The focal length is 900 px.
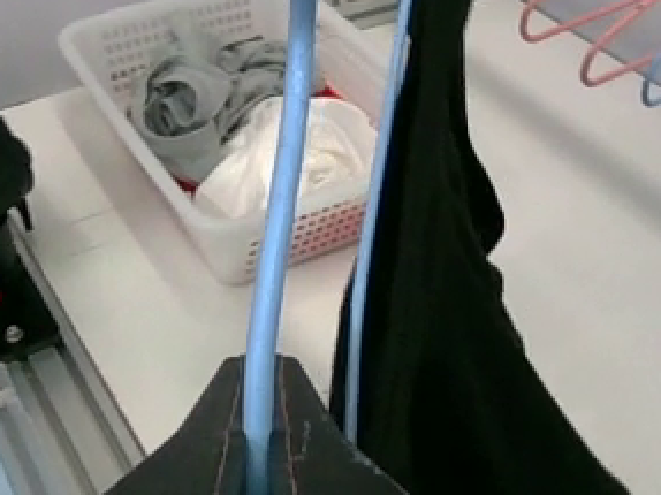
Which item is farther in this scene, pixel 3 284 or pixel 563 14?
pixel 563 14

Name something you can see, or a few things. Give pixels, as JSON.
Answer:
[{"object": "blue hanger", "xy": [298, 49]}]

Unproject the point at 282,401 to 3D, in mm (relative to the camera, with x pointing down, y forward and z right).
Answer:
(20, 117, -6)

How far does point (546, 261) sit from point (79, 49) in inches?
19.00

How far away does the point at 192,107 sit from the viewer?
770 millimetres

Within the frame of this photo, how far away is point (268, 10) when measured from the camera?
94.8 centimetres

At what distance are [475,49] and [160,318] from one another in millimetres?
552

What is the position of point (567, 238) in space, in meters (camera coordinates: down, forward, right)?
(-0.008, 0.832, 0.214)

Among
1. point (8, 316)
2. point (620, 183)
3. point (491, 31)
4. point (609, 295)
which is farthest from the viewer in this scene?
point (491, 31)

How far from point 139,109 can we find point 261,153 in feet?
0.376

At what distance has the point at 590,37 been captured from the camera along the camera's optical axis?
1.145 m

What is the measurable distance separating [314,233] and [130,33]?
1.014 feet

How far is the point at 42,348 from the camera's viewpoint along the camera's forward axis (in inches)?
27.02

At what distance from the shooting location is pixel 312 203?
0.701m

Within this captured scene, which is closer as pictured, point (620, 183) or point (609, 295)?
point (609, 295)

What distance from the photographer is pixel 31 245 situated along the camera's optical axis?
78.0 centimetres

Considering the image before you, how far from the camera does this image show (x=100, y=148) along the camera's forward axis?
0.888 meters

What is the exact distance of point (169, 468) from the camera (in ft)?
0.304
